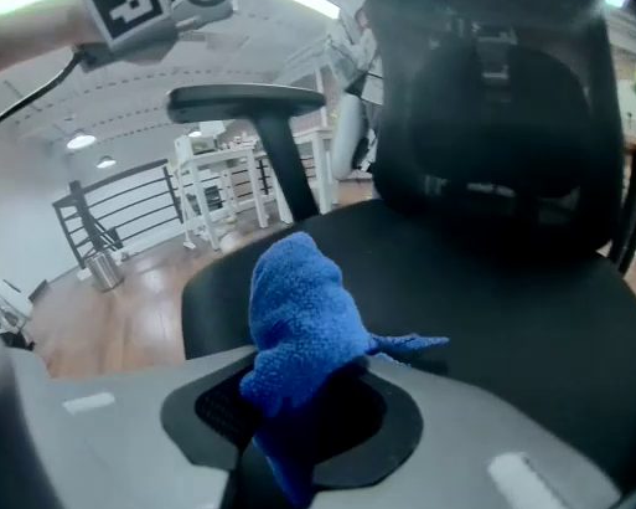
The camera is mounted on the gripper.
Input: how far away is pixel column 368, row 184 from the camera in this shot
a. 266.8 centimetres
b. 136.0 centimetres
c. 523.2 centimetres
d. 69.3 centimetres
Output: a. 266.8 centimetres
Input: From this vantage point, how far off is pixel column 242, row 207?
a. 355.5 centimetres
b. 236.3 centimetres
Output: b. 236.3 centimetres
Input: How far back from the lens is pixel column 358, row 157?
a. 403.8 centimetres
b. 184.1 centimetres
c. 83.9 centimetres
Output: c. 83.9 centimetres
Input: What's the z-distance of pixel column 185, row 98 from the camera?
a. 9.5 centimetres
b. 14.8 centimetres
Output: b. 14.8 centimetres
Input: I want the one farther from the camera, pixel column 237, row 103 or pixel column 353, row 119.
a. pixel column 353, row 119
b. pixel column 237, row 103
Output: a. pixel column 353, row 119
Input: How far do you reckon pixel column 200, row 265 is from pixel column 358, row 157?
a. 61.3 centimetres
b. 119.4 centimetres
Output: b. 119.4 centimetres
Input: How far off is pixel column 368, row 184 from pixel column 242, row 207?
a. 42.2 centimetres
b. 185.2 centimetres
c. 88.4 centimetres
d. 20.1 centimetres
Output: b. 185.2 centimetres
